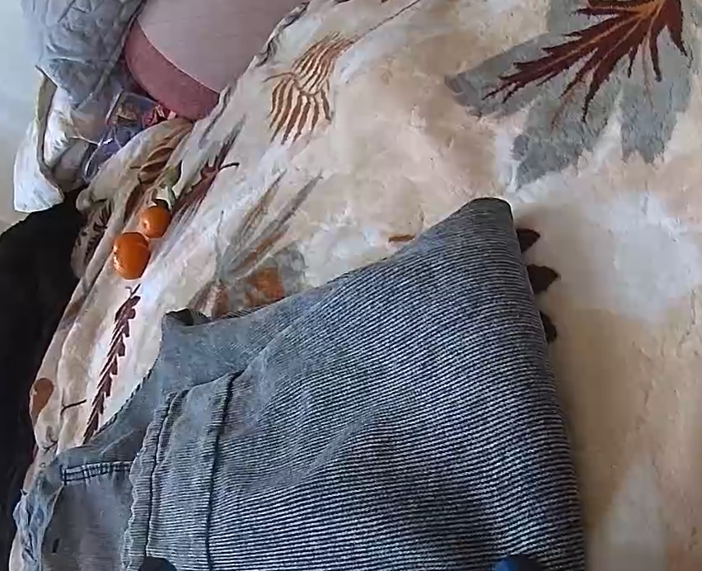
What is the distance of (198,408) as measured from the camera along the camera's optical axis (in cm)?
21.6

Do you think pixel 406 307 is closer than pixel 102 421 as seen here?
Yes

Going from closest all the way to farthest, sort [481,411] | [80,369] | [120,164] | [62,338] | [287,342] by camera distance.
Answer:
[481,411]
[287,342]
[80,369]
[62,338]
[120,164]

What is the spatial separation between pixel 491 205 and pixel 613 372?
6.5cm

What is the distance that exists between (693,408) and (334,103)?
264mm

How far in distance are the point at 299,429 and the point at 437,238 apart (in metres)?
0.078

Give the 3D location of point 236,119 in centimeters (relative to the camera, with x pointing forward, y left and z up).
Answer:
(47.8, 10.8, 17.0)

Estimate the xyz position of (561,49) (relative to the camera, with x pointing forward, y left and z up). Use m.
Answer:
(0.193, -0.089, 0.109)

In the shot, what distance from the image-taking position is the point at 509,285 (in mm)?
135

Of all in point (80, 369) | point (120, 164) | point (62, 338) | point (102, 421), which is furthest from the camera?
point (120, 164)

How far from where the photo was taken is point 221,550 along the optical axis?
0.522 ft

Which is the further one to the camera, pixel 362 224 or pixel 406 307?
pixel 362 224

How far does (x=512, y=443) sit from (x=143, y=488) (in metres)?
0.180

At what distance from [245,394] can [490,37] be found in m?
0.209

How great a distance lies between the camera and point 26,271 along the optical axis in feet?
2.343

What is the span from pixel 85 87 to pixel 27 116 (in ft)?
1.910

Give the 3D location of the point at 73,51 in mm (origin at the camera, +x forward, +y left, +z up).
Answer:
(607, 383, 371)

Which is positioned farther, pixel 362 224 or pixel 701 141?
pixel 362 224

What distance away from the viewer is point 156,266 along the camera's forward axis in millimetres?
443

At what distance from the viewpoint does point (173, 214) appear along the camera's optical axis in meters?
0.493

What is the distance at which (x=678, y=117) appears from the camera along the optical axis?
13.2cm

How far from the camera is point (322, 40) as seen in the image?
0.404 m

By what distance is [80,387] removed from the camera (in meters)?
0.465
